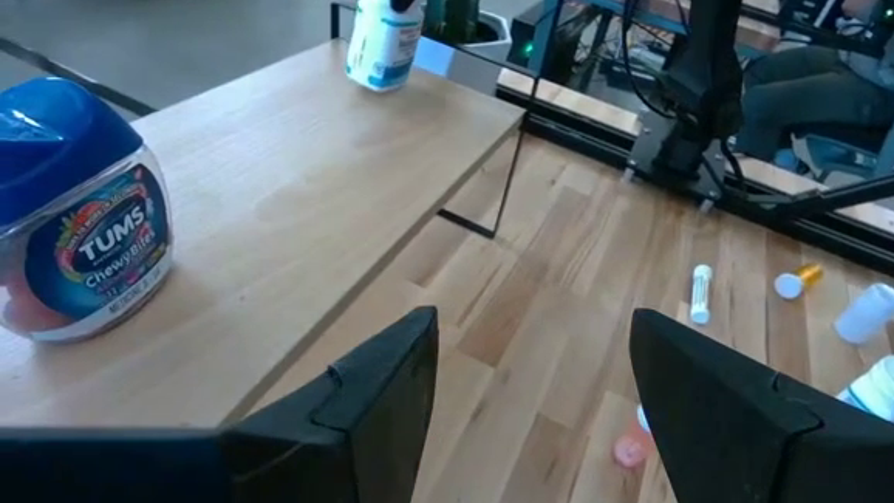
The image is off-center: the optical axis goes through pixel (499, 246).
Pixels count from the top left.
The blue-lidded jar's position minus the fingertip position, in camera axes x right, y down, z forward, units of cm: what is it? (-15.7, -3.6, 6.6)
camera frame (x right, y down, z forward): where is the blue lid relative to the fingertip point, in cm? (-15.6, -5.6, 5.8)
